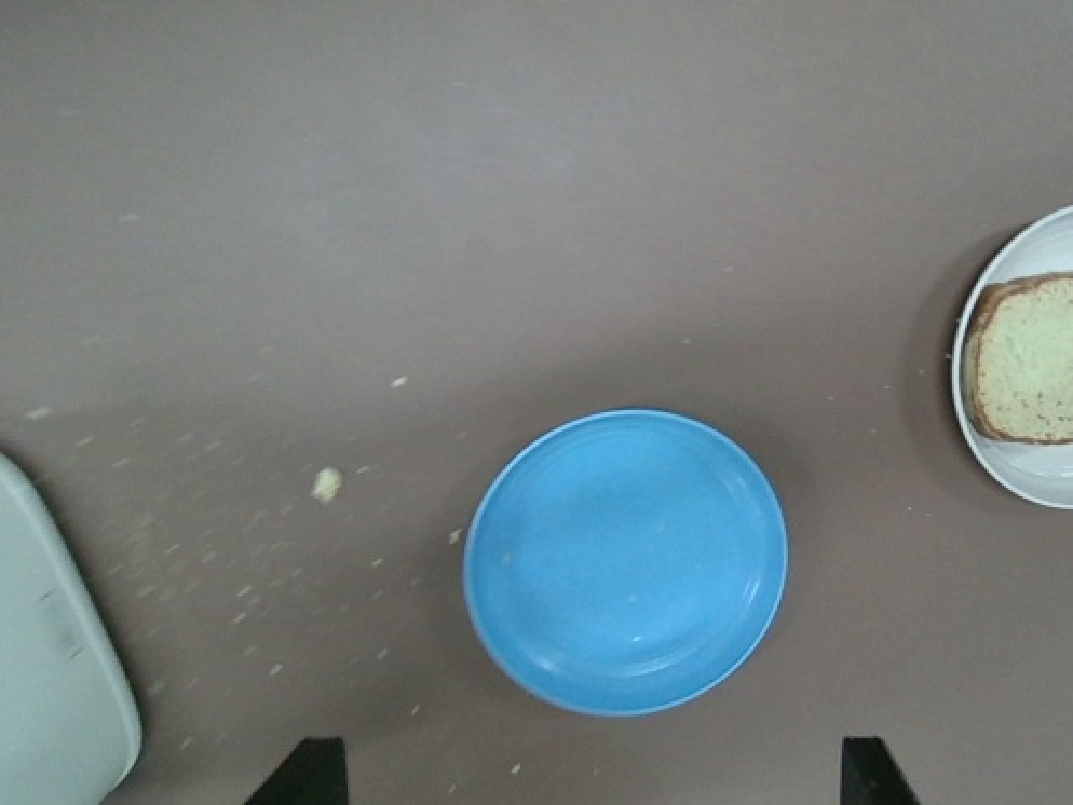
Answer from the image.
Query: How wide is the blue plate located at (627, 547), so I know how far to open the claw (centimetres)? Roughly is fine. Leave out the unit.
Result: 20
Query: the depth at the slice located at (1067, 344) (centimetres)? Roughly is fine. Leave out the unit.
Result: 53
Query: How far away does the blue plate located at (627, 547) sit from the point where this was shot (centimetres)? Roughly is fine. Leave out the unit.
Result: 53
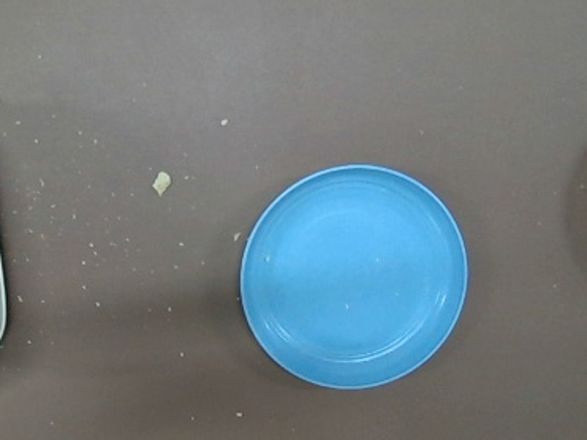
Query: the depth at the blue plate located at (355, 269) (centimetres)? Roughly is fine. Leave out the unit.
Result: 55
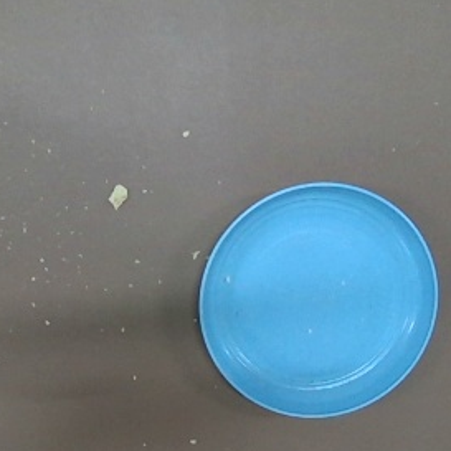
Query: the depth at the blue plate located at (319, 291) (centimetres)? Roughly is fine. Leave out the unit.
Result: 55
